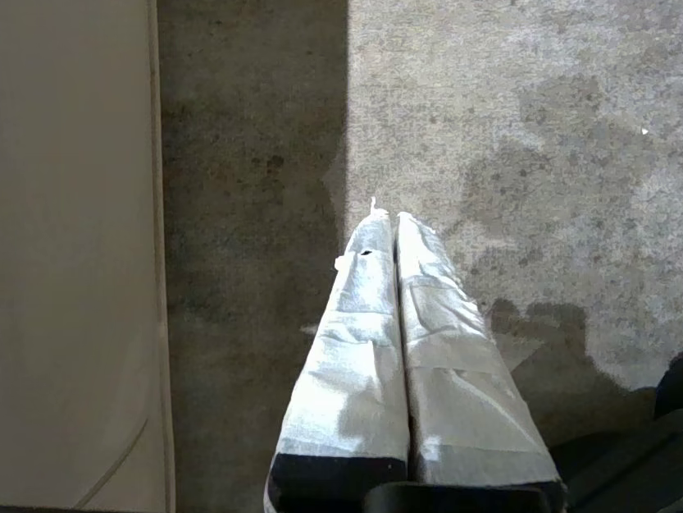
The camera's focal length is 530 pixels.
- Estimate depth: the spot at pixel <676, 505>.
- about 299 millimetres
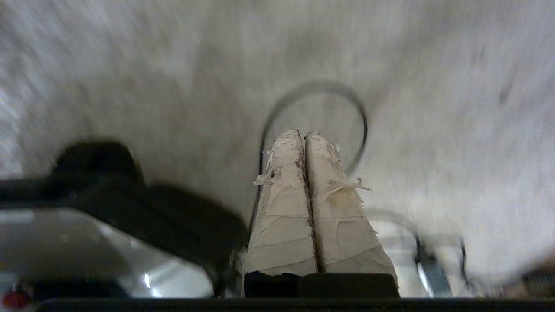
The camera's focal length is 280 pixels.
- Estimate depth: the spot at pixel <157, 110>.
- about 486 millimetres
